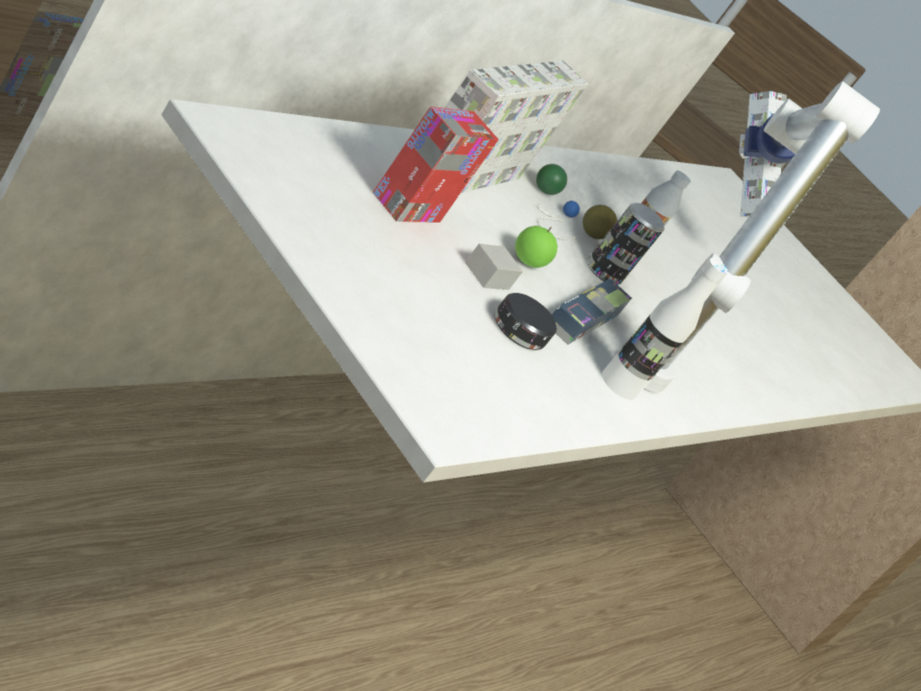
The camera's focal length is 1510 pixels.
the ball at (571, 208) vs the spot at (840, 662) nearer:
the ball at (571, 208)
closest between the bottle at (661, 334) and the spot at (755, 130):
the bottle at (661, 334)
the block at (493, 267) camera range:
211 centimetres
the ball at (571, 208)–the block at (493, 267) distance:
39 centimetres
